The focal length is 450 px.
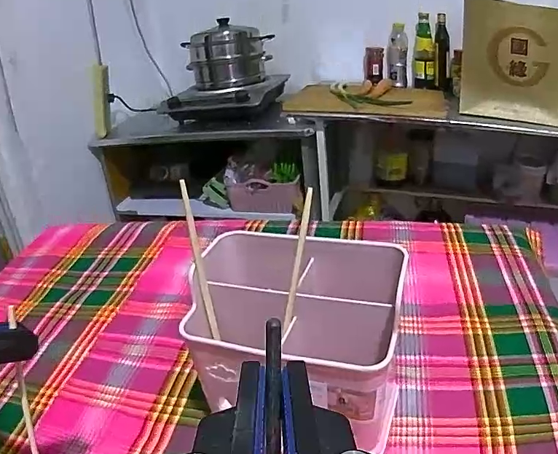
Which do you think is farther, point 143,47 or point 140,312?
point 143,47

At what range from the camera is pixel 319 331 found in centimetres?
30.8

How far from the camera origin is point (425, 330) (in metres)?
0.431

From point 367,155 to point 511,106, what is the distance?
57.5cm

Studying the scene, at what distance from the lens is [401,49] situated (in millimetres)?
1400

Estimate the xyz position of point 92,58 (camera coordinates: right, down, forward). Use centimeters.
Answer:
(-60.2, -56.2, 131.0)

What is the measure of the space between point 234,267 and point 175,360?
5.43 inches

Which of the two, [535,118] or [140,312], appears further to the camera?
[535,118]

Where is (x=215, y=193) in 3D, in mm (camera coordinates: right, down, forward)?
(-197, -106, 1397)

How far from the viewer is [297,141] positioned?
1284mm

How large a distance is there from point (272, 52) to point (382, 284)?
141.5 cm

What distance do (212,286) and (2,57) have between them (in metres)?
1.107

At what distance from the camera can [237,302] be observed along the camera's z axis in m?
0.325

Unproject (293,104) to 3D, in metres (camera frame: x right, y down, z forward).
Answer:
(0.040, -0.340, 1.215)

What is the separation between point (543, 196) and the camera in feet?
4.365

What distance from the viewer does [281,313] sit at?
314mm

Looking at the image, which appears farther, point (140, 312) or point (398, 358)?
point (140, 312)

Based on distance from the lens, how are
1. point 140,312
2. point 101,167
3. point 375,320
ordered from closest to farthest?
point 375,320
point 140,312
point 101,167

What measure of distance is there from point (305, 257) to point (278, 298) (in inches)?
1.86

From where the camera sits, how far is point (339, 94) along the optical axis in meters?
1.247

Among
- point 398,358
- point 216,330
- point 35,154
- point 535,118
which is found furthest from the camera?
point 35,154

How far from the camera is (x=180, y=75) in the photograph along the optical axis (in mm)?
1692

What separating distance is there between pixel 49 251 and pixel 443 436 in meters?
0.628
